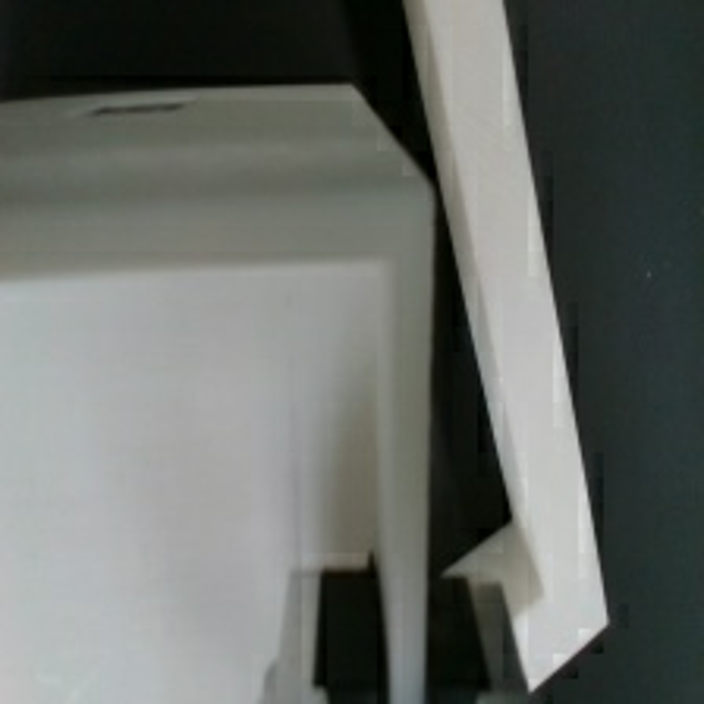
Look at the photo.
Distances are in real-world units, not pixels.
Say how far point (x=501, y=337) is from point (x=513, y=180).
The distance is about 2.8 cm.

Need to know if point (x=513, y=180) is further from the camera than point (x=617, y=240).
no

Estimate how far from the lens point (x=199, y=77) is.
Roughly 16.1 cm from the viewpoint.

